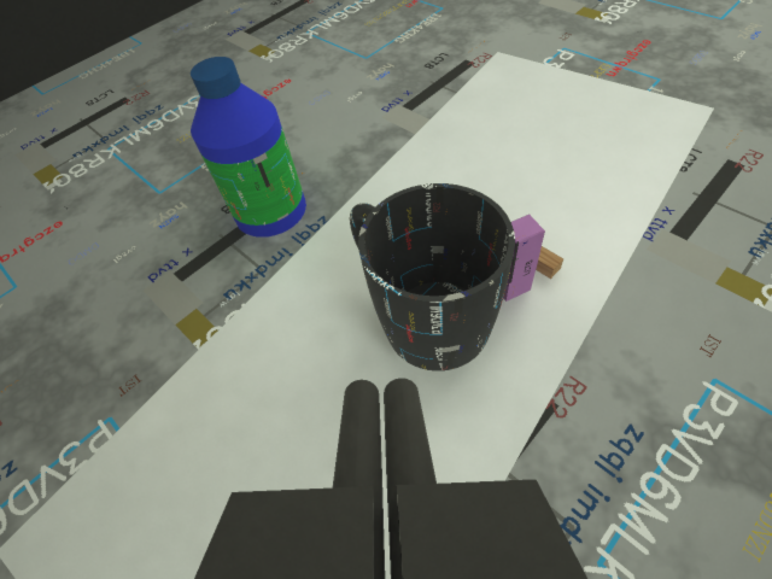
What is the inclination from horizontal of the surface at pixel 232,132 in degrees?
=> 54°.
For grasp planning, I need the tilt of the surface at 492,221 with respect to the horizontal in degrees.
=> 89°.
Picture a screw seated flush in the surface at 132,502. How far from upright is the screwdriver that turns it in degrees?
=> 0°.
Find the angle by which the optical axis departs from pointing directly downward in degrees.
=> 36°.
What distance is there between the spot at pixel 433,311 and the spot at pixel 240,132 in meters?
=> 0.194 meters.
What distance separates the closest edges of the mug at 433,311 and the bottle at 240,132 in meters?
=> 0.081 meters.
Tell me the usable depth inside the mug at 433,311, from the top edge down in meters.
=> 0.090 meters.
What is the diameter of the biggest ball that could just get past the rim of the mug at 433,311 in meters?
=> 0.080 meters.
